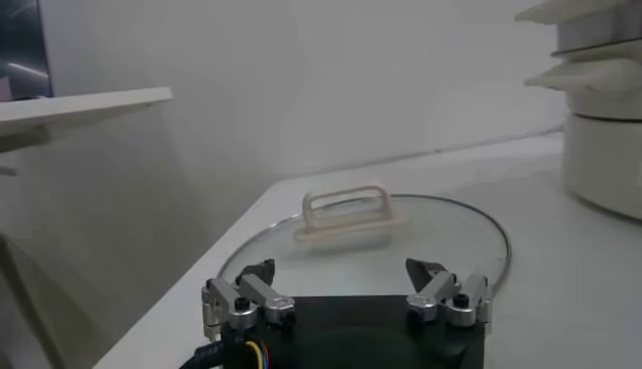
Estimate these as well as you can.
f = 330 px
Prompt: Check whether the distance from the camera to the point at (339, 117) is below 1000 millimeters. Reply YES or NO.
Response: YES

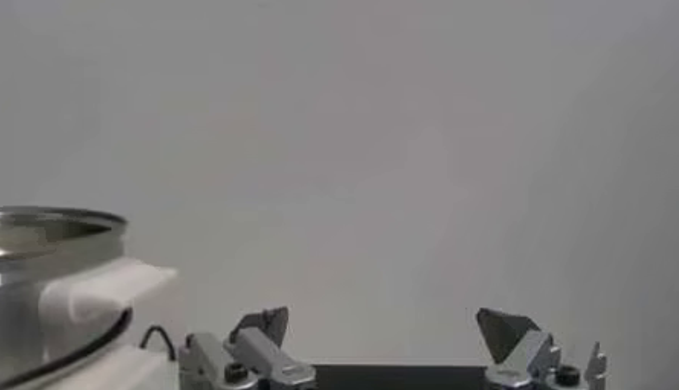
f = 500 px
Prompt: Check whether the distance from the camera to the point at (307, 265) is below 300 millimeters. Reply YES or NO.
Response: NO

